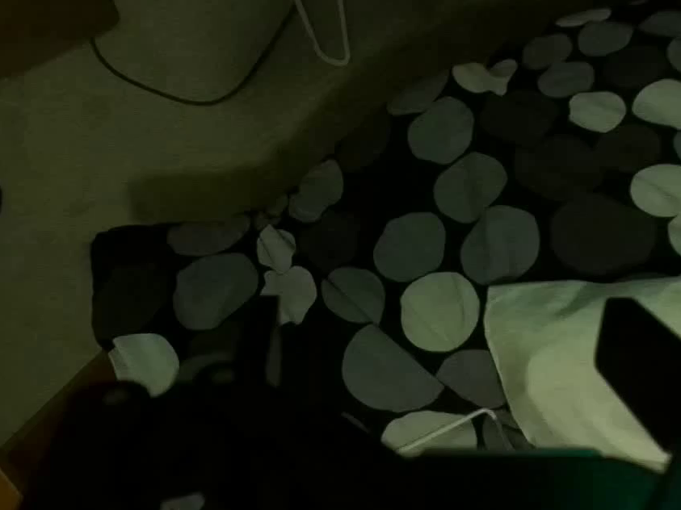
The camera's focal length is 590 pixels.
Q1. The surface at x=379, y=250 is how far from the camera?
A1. 64.8 cm.

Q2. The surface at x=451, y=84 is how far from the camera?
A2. 69.2 cm.

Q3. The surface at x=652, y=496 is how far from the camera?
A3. 7.8 cm.

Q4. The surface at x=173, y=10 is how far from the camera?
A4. 124.2 cm.

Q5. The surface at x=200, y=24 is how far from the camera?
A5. 124.2 cm.

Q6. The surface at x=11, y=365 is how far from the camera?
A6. 163.0 cm.

